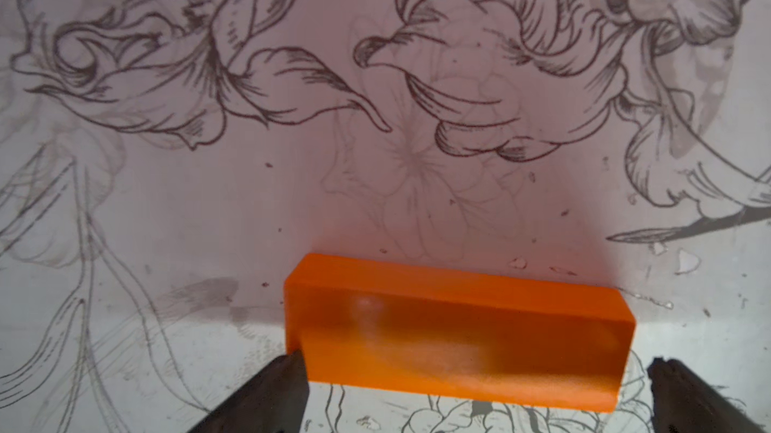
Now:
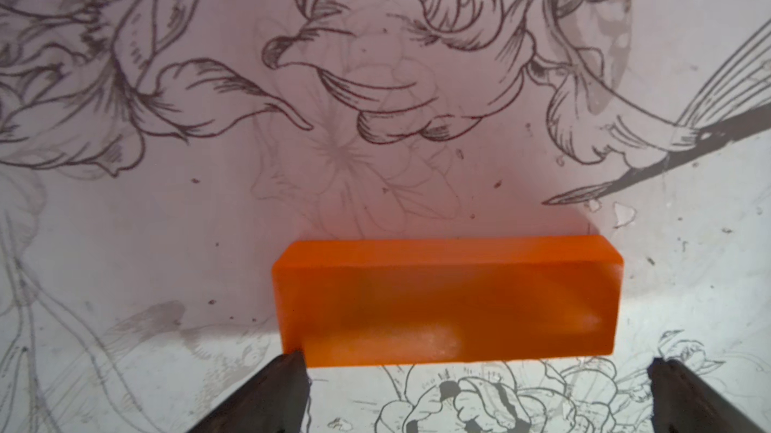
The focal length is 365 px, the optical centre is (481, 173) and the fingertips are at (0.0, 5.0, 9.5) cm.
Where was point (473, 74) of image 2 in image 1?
[559, 100]
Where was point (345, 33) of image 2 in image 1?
[439, 42]
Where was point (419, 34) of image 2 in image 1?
[512, 53]
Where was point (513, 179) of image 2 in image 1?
[581, 210]
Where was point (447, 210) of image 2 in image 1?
[510, 230]
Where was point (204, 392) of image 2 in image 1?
[243, 370]
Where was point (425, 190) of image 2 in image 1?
[491, 208]
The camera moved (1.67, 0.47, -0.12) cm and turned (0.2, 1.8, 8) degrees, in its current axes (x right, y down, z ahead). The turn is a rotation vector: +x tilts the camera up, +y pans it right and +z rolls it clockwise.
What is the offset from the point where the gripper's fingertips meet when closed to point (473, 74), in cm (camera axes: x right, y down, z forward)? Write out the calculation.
Same point in image 1: (559, 100)
Lens distortion: small
Without the rotation = (559, 100) rotated by (-0.2, -1.8, -8) degrees = (536, 92)
Disparity in x = 536 - 473 = 63 px
Pixels from centre = 536 - 481 = 55 px
Depth = (focal length · move right - pixels from centre · move ahead) / disparity = (365 · 1.67 - 55 · (-0.12)) / 63 = (609.55 - (-6.6)) / 63 = 616.15 / 63 = 9.8 cm
Right of the camera ≈ -0.2 cm
Down from the camera ≈ -2.5 cm
From the fingertips = (right, down, depth) - fingertips = (-0.2, -2.5, 9.8) - (0.0, 5.0, 9.5) = (-0.2, -7.5, 0.3) cm
Would closing now pinch that exact spot? no
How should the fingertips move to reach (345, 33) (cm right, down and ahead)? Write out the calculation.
Same point in image 1: (439, 42)
Lens distortion: small
Without the rotation = (439, 42) rotated by (-0.2, -1.8, -8) degrees = (410, 51)
Disparity in x = 410 - 345 = 65 px
Pixels from centre = 410 - 481 = -71 px
Depth = (focal length · move right - pixels from centre · move ahead) / disparity = (365 · 1.67 - (-71) · (-0.12)) / 65 = (609.55 - 8.52) / 65 = 601.03 / 65 = 9.2 cm
Right of the camera ≈ -3.4 cm
Down from the camera ≈ -3.3 cm
From the fingertips = (right, down, depth) - fingertips = (-3.4, -3.3, 9.2) - (0.0, 5.0, 9.5) = (-3.4, -8.3, -0.3) cm
Would closing now pinch that exact spot? no
